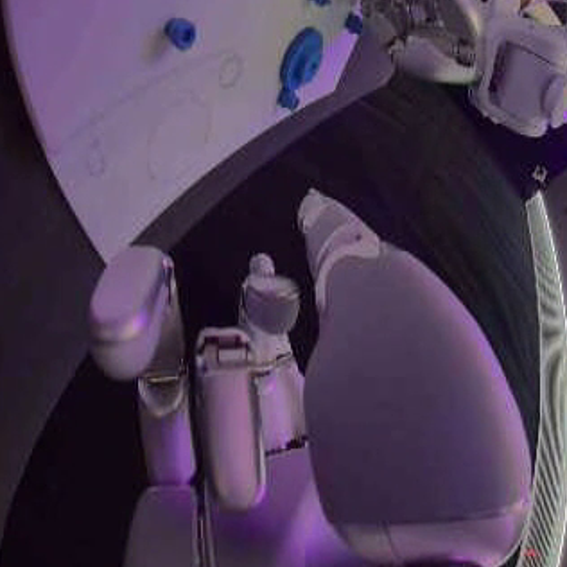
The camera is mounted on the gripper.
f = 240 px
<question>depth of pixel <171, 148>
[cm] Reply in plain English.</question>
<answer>Looking through the camera, pixel <171, 148> is about 18cm away.</answer>
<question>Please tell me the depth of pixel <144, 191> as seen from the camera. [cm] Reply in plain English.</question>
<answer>From where the picture was taken, pixel <144, 191> is about 18cm away.</answer>
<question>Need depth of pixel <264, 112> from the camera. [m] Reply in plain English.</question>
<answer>Measured from the camera, pixel <264, 112> is 0.26m away.</answer>
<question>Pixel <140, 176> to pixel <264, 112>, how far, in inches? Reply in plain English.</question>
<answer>As the crow flies, pixel <140, 176> to pixel <264, 112> is 6in.</answer>
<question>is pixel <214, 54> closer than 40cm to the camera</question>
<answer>yes</answer>
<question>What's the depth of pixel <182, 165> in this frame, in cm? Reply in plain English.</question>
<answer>The depth of pixel <182, 165> is 21cm.</answer>
